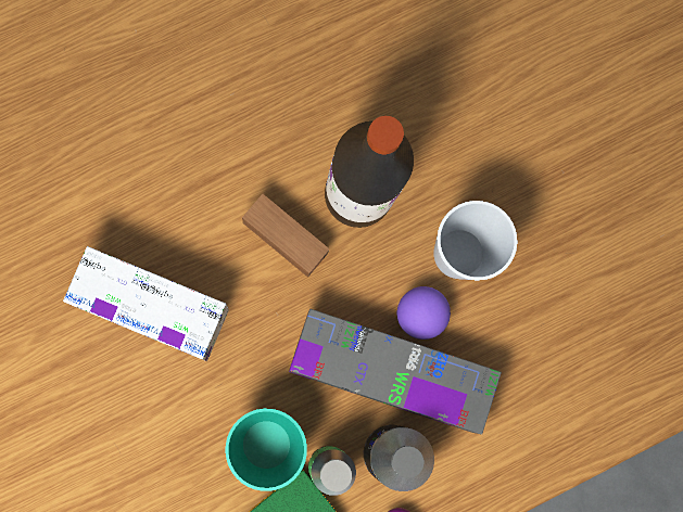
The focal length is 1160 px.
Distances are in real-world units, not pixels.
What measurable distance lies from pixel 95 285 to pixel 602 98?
1.966ft

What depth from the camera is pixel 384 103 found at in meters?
1.297

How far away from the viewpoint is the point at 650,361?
1.281 metres

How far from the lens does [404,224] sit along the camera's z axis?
128.2cm

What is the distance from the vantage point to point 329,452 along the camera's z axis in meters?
1.146

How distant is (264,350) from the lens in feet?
4.121

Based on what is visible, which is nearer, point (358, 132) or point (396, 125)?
point (396, 125)

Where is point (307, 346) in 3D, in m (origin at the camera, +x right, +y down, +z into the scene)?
(-0.035, 0.094, 1.196)

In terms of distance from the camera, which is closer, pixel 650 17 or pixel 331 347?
pixel 331 347

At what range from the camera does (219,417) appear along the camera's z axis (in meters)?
1.245

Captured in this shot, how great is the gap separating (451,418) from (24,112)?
573mm

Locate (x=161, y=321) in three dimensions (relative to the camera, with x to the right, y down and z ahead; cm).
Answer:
(-18.2, 6.6, 116.1)

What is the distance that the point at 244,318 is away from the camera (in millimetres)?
1259

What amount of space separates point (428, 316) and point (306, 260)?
141 millimetres

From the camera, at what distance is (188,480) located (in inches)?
48.61

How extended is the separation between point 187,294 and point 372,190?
0.227 m

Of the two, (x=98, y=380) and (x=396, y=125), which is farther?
(x=98, y=380)
